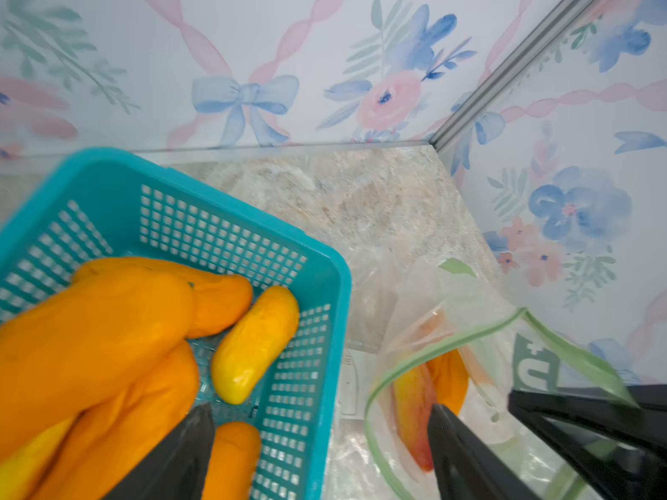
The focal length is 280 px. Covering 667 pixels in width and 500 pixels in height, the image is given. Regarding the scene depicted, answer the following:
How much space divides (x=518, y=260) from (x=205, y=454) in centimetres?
72.6

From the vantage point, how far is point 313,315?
1.000 feet

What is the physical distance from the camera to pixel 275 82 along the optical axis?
37.8 centimetres

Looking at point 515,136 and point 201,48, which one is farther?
point 515,136

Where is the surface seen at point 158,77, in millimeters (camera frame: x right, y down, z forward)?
(-191, -176, 303)

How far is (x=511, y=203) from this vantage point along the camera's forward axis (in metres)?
0.639

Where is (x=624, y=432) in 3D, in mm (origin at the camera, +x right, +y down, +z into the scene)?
(140, 82, 141)

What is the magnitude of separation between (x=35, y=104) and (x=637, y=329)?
907mm

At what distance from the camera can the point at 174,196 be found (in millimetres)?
255

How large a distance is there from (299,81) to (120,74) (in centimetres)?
21.1

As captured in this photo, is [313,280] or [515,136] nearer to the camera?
[313,280]

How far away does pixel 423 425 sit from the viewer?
0.307 meters

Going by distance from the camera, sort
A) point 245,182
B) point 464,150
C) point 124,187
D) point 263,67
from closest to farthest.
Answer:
point 124,187 < point 263,67 < point 245,182 < point 464,150

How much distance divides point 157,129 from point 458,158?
641 mm

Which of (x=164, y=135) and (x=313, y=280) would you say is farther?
(x=164, y=135)

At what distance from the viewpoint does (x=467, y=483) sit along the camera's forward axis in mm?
72

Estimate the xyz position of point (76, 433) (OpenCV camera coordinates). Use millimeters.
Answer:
(-189, 127, 198)

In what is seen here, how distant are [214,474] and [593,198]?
69.4cm

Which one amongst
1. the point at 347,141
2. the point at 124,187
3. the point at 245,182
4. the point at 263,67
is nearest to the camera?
the point at 124,187

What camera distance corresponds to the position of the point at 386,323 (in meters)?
0.427

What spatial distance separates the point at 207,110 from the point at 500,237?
0.645 meters

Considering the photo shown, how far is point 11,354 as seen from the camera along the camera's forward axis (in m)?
0.159

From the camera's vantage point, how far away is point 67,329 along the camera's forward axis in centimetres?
17.0
